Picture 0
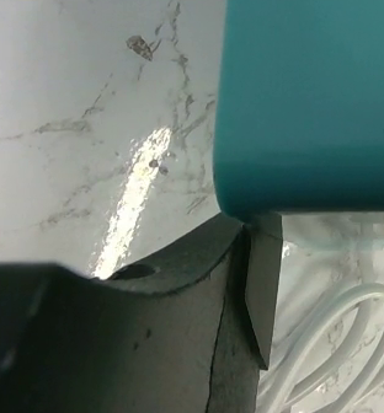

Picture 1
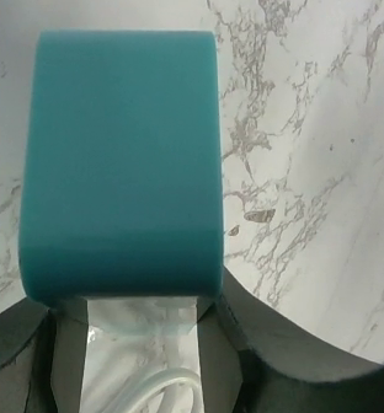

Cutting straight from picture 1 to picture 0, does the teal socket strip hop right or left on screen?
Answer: Right
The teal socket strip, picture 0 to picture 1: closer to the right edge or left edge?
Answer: Left edge
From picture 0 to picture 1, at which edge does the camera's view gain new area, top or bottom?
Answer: Top
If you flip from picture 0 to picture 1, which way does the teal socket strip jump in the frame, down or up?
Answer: Down
